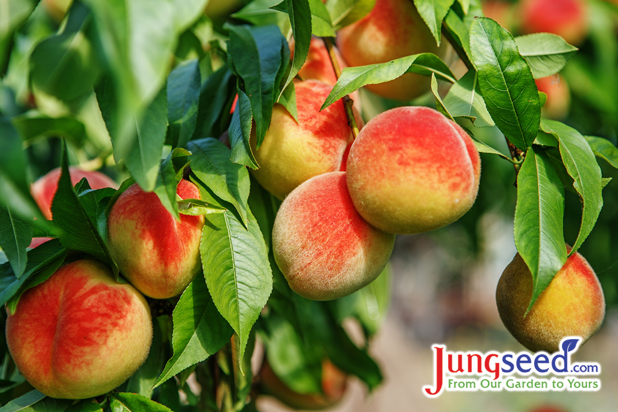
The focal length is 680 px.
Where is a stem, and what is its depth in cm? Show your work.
Pixel: (345, 98)
Endpoints: (327, 37), (355, 138)
Apparent size = sqrt((355 - 327)^2 + (138 - 37)^2) = 105 px
Real size ≈ 6.4 cm
Depth = focal length * real size / apparent size = 680 * 6.4 / 105 = 41.4 cm
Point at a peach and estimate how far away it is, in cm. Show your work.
Pixel: (79, 332)
Endpoints: (14, 359), (146, 303)
Apparent size = sqrt((146 - 14)^2 + (359 - 303)^2) = 143 px
Real size ≈ 7.7 cm
Depth = focal length * real size / apparent size = 680 * 7.7 / 143 = 36.6 cm
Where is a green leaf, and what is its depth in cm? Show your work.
Pixel: (539, 221)
Endpoints: (531, 307), (533, 146)
Apparent size = sqrt((533 - 531)^2 + (307 - 146)^2) = 161 px
Real size ≈ 8.5 cm
Depth = focal length * real size / apparent size = 680 * 8.5 / 161 = 35.9 cm
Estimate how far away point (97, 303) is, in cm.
36.1
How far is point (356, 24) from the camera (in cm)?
46.1
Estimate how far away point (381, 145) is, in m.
0.357
